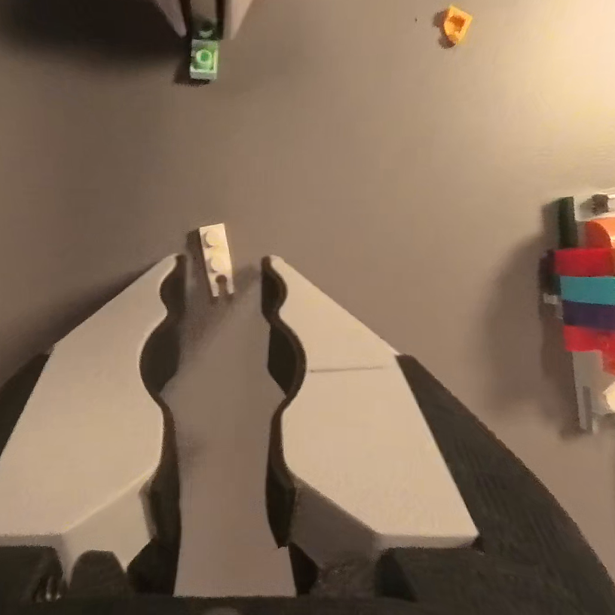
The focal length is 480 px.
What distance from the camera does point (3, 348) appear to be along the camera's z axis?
0.14 m

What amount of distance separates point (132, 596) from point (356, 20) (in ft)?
0.53

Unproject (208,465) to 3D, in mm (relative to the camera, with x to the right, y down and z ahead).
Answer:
(-36, 55, 164)

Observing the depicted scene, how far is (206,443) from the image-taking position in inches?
6.39

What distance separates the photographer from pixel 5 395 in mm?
78

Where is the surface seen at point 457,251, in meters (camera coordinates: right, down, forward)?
(0.047, -0.019, 0.171)

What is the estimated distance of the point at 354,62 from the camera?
155mm

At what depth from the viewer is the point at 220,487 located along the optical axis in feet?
0.54

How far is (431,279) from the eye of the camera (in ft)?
0.56

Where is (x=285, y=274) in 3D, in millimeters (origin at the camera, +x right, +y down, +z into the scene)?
(-7, -9, 122)

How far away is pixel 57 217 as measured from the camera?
0.14 m

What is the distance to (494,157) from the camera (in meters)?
0.17

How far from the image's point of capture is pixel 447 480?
0.08 meters
